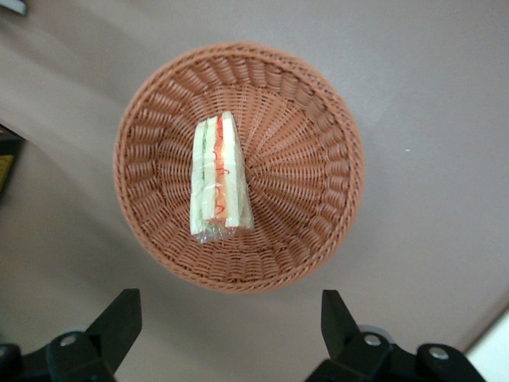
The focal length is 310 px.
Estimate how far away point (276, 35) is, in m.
0.369
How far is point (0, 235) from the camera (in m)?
0.466
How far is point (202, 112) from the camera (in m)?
0.385
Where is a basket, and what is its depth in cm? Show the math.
Location: (317, 239)
Endpoints: (114, 167), (363, 167)
Span in the image = 363 - 114 = 249 px
True span ≈ 28.9 cm
Distance = focal length * true span / span in the image = 310 * 28.9 / 249 = 36.0 cm
